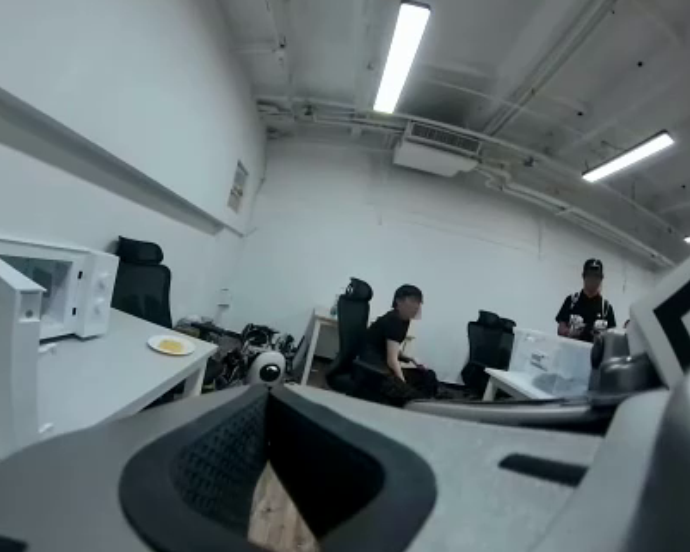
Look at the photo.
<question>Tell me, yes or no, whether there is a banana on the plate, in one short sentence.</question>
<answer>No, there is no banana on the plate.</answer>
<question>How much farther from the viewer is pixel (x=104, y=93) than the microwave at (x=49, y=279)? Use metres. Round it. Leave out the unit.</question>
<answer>0.3</answer>
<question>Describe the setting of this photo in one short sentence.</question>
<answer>It is an indoor workspace with white walls, desks and black office chairs.</answer>
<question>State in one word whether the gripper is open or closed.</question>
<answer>Open</answer>
